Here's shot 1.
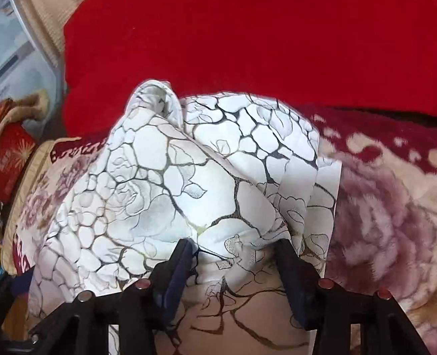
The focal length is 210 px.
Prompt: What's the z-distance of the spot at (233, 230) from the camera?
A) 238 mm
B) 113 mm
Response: B

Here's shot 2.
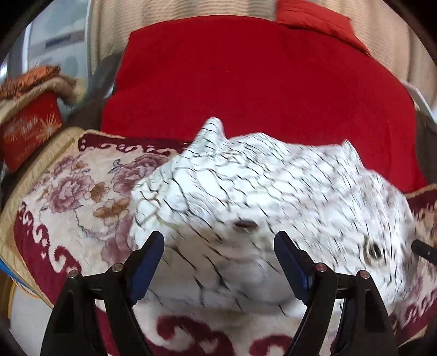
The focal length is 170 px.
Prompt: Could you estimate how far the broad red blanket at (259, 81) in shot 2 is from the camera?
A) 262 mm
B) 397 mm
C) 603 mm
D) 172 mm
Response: B

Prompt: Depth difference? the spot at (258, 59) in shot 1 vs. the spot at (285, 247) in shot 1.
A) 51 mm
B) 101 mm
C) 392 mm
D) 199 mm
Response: D

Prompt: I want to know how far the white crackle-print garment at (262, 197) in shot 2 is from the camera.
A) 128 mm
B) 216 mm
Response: B

